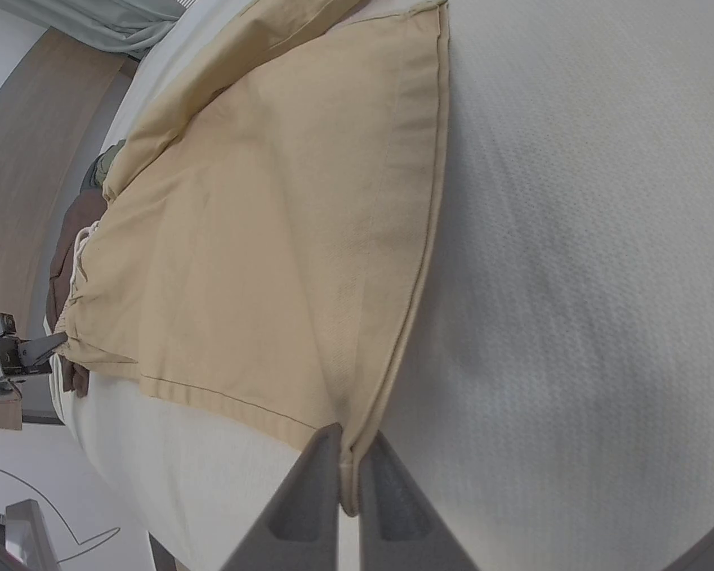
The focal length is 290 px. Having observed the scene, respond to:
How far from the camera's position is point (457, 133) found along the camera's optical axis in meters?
0.107

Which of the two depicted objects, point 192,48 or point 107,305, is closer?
point 107,305

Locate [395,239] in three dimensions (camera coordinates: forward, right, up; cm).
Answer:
(10.1, 1.4, 1.6)

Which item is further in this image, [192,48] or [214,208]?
[192,48]

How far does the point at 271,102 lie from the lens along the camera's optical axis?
0.492ft

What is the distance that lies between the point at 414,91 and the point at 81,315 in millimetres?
385

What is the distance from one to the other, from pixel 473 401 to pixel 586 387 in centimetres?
3.5

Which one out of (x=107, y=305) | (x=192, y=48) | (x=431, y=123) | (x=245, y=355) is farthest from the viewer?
(x=192, y=48)

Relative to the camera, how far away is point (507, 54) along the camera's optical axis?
100 mm

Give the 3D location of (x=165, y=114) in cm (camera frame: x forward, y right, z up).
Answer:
(20.3, -16.8, 15.0)

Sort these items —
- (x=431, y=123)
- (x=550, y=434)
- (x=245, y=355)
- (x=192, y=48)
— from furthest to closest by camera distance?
(x=192, y=48) → (x=245, y=355) → (x=431, y=123) → (x=550, y=434)

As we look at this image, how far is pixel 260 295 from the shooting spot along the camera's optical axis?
0.468 feet

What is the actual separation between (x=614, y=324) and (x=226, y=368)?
167mm

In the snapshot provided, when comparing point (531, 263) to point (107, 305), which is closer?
point (531, 263)

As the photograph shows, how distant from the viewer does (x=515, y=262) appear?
0.293 feet

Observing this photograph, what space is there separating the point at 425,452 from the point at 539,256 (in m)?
0.075

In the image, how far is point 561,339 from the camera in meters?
0.078

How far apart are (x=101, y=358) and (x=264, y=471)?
0.240 metres

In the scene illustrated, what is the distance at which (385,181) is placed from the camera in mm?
108

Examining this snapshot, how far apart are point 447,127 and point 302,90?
86 mm

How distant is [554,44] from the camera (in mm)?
89

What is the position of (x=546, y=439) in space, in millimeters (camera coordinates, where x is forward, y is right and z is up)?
(74, 58, -47)

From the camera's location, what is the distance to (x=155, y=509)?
0.584ft
